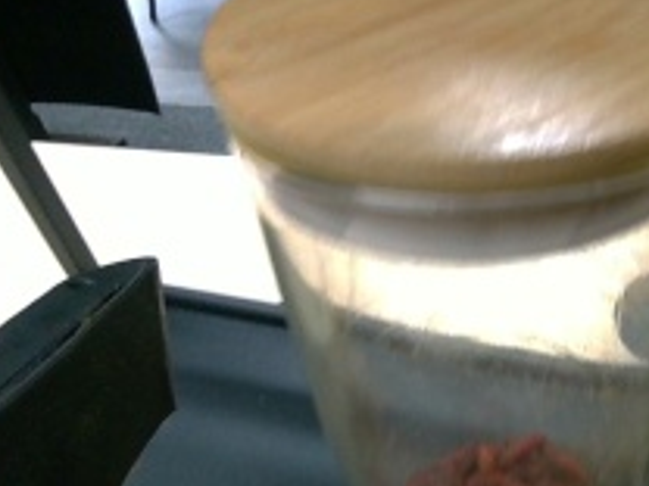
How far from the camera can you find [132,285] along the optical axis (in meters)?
0.085

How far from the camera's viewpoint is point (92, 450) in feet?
0.254

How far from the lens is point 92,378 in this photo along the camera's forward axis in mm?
77

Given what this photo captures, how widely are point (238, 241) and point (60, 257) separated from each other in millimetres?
76

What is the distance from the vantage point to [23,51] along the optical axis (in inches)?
56.28

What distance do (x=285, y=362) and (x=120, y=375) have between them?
0.560 feet

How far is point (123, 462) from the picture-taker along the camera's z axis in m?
0.083

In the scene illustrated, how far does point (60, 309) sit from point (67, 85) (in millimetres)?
1505

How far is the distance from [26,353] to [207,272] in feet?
0.807

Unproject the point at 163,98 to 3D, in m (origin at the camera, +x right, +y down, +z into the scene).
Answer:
(-0.428, -0.396, 1.916)

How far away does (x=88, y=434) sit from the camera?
0.251ft

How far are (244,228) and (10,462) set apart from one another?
0.894ft

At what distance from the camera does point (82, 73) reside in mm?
1427

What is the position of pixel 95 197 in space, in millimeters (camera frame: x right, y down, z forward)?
(-120, -24, 380)

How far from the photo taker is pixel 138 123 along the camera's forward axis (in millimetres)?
1848

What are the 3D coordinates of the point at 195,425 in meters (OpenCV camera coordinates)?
(-0.043, 0.062, 0.238)

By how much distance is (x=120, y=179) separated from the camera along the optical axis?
0.391 meters
